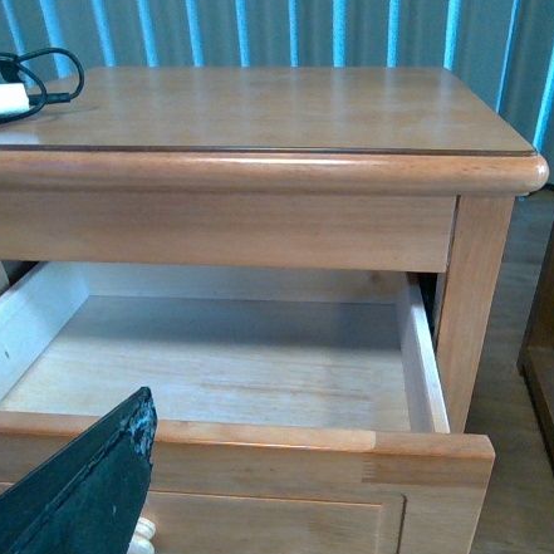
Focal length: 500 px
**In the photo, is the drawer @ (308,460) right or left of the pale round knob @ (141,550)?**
right

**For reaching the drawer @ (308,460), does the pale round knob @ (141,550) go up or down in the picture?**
up

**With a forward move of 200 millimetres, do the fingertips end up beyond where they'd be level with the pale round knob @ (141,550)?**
Yep

